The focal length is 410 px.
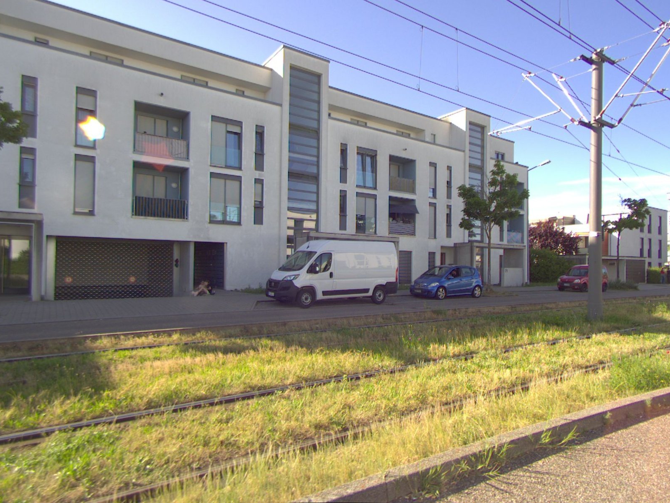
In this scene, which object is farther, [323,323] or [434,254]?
[434,254]

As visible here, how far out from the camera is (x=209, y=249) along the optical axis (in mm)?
23398

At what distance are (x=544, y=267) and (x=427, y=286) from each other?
23448mm

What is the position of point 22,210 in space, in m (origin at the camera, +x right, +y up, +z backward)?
(-10.60, 1.34, -14.04)

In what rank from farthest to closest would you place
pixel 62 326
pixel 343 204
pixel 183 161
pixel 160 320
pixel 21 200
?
pixel 343 204 > pixel 183 161 > pixel 21 200 > pixel 160 320 > pixel 62 326

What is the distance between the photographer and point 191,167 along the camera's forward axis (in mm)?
20427

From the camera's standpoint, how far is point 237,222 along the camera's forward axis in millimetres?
21734

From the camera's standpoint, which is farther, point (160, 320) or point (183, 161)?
point (183, 161)

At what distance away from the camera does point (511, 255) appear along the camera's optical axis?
31.1 meters

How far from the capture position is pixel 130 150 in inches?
745

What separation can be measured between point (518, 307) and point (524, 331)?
17.8 ft

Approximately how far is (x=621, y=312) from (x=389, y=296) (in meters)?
8.56

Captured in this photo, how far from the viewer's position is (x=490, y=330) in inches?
338

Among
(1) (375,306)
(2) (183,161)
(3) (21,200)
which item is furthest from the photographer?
(2) (183,161)

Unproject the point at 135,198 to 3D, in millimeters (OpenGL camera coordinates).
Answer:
(-9241, 2346, -19138)

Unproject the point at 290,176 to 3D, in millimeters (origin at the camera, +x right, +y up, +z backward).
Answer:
(-2568, 4148, -23756)

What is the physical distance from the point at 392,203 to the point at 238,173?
1105 cm

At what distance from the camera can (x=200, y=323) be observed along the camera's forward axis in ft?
28.2

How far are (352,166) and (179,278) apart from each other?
39.7 feet

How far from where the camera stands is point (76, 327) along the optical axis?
8745 millimetres

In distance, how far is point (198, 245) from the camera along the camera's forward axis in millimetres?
25017

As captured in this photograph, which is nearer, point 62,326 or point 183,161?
point 62,326

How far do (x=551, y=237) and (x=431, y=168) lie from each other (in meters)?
24.2
